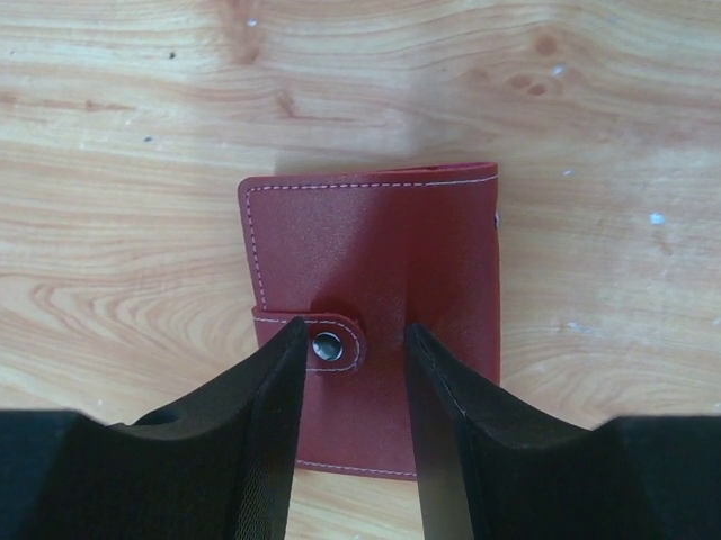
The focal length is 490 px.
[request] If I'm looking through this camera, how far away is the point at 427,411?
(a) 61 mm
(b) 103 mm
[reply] b
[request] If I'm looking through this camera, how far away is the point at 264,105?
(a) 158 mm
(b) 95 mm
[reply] a
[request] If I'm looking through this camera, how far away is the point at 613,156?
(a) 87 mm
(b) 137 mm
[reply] b
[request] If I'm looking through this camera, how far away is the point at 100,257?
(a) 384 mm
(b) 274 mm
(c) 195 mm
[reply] c
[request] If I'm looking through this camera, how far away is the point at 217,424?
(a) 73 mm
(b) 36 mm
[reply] a
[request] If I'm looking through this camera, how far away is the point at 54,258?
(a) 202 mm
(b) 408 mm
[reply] a
